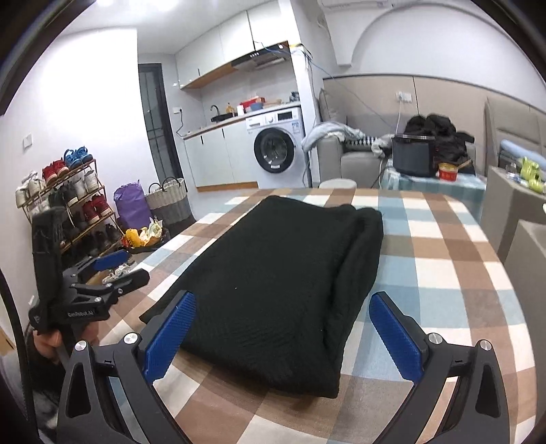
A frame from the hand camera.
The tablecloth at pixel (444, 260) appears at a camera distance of 263 millimetres.
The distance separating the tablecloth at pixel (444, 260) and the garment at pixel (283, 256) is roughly 264 millimetres.
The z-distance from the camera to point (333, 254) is 307 millimetres.
